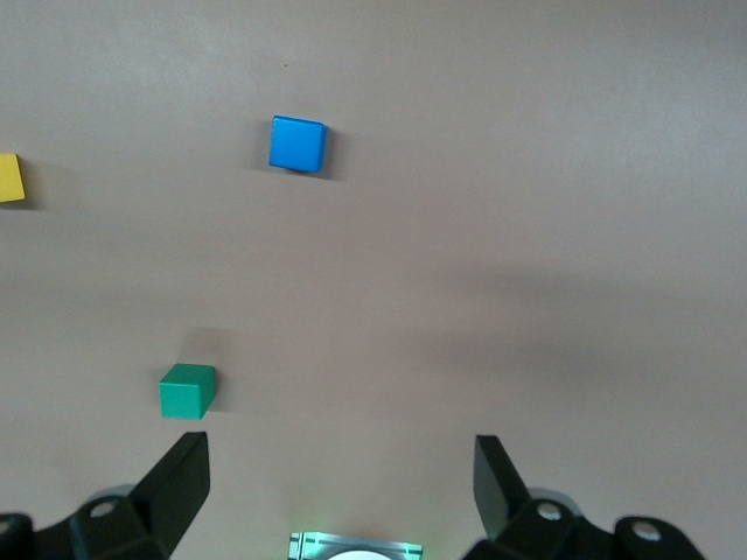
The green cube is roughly 7 cm across.
